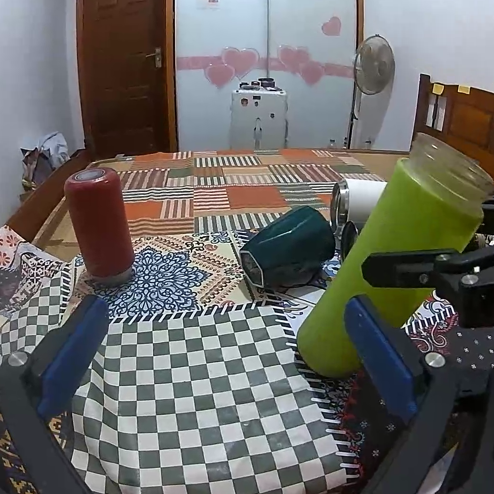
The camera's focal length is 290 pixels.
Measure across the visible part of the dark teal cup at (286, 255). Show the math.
Physical size ≈ 10.6 cm
Edges: (246, 281), (331, 226)
Apparent size = √((331 - 246)² + (281 - 226)²) = 101 px
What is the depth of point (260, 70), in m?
1.97
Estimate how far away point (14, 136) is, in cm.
140.3
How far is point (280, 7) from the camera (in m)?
1.74
